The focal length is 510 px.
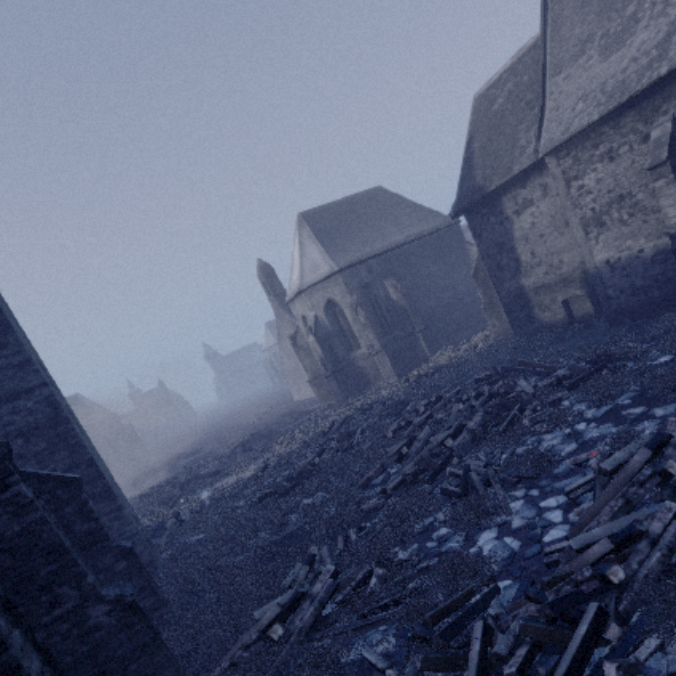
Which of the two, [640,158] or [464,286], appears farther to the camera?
[464,286]

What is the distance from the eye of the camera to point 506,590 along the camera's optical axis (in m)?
6.56

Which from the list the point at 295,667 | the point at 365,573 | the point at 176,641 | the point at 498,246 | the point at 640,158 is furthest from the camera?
the point at 498,246

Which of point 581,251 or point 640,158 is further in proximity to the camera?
point 581,251

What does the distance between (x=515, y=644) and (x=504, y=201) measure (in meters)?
20.1

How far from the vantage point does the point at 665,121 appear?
584 inches

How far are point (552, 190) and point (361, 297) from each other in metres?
14.2

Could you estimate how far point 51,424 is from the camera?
49.5 ft

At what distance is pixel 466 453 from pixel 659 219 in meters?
10.6

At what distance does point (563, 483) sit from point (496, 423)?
434 cm

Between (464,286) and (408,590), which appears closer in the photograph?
(408,590)

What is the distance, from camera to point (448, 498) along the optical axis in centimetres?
1076

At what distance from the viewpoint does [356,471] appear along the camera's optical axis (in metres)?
15.8

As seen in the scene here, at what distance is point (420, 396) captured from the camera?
22.4 m

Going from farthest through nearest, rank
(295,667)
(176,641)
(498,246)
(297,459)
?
1. (498,246)
2. (297,459)
3. (176,641)
4. (295,667)

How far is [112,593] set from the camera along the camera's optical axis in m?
7.62

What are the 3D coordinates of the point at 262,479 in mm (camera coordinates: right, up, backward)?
(-3014, -5894, -21009)

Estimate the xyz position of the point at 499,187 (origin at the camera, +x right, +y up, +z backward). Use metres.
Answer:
(7.11, 6.40, -22.31)

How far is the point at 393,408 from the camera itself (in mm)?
21784

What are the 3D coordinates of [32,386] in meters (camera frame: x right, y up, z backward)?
(-8.19, -1.46, -15.11)

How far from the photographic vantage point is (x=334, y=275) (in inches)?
1249

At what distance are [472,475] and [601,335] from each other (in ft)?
37.5

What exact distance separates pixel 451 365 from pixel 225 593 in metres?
16.8
